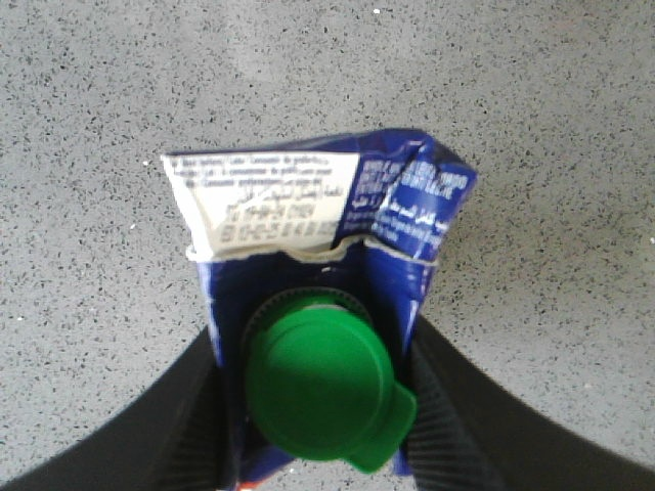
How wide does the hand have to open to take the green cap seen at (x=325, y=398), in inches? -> ~1.3 in.
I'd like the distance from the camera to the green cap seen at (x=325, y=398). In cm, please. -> ~9.1 cm.
